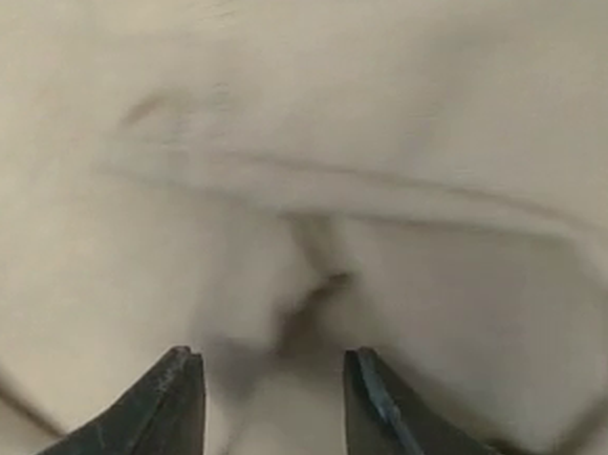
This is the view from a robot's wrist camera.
**Range to pixel <223, 447>, in cm? Use a full sentence.**
In this image, the depth of pixel <223, 447> is roughly 16.5 cm.

**Tell me the distance from the viewpoint to pixel <30, 319>. (in cm) Use a full sentence.**
Pixel <30, 319> lies at roughly 16.4 cm from the camera.

**Of pixel <420, 76> and pixel <24, 68>, which is a longer way from the camera? Use a full sentence.**
Between pixel <420, 76> and pixel <24, 68>, the more distant from the lens is pixel <24, 68>.

**Can you tell how far pixel <422, 300> is from the camera, in cm? Use a full sentence.**
The range from the camera to pixel <422, 300> is 12.1 cm.

